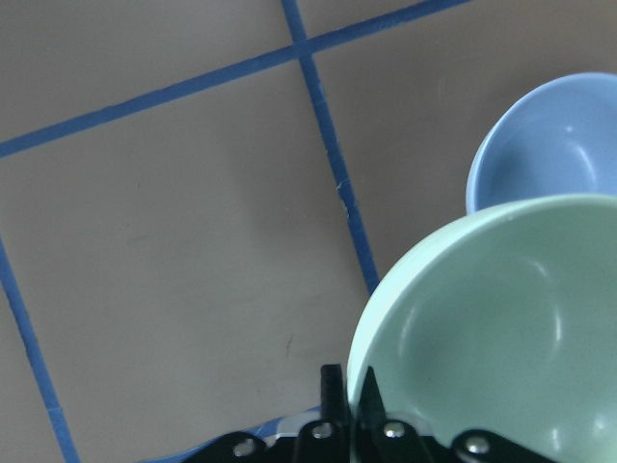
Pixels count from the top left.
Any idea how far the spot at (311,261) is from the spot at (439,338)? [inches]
~5.7 inches

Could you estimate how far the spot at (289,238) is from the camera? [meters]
~0.311 meters

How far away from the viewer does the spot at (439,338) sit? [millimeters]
~177 millimeters

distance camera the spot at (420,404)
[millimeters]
~178 millimeters

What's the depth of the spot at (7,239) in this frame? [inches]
~12.1 inches

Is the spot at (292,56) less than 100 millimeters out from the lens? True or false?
False

